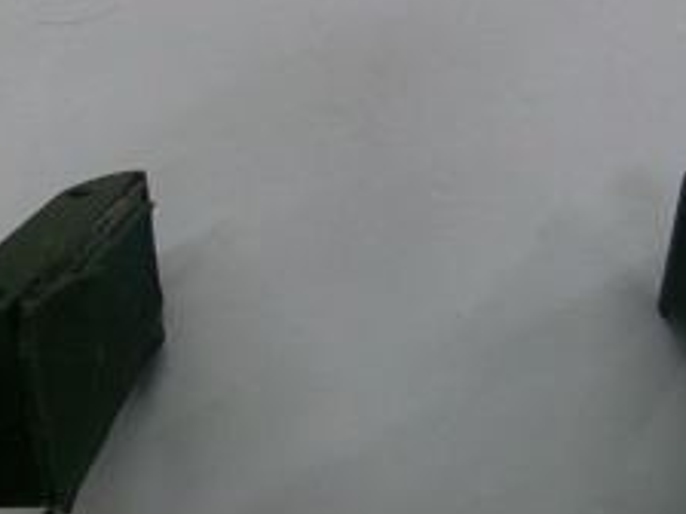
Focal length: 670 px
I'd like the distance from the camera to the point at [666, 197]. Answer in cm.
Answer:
11.2 centimeters.
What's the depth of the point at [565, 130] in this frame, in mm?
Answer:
118 millimeters.
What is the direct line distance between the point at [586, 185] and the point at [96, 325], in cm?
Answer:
8.1 centimeters.
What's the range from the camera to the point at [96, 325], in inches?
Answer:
3.0 inches.
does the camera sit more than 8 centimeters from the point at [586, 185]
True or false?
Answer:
True.
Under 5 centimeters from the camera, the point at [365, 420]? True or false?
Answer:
False.
